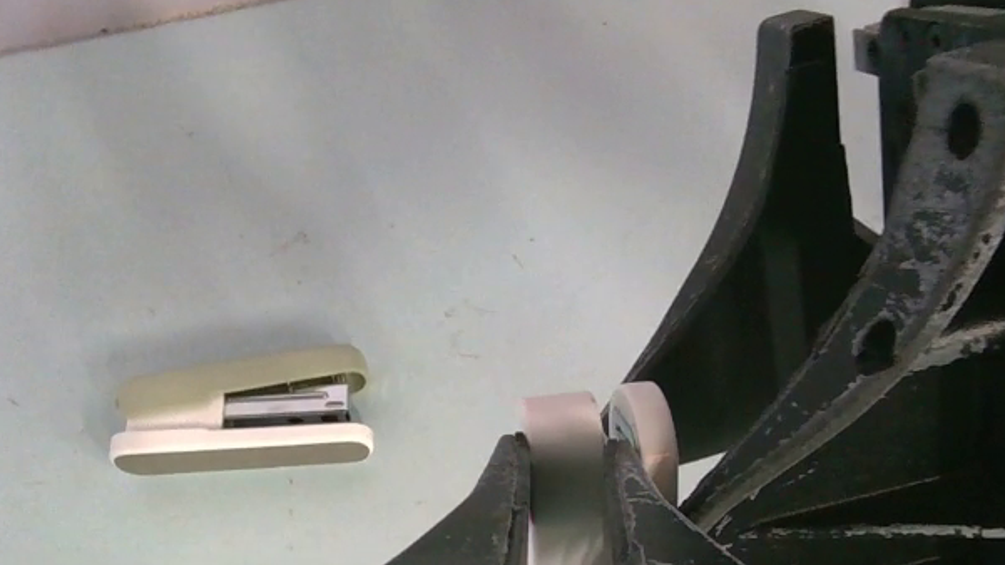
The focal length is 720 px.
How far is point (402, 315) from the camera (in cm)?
37.4
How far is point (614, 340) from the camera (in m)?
0.394
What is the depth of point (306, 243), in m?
0.382
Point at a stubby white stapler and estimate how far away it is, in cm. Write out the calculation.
Location: (241, 415)
Opposite edges: (236, 362), (243, 468)
Span in the image = sqrt((243 - 236)**2 + (468 - 362)**2) = 106 px
Real span ~ 4.7 cm
Depth = focal length * real span / span in the image = 720 * 4.7 / 106 = 31.9 cm
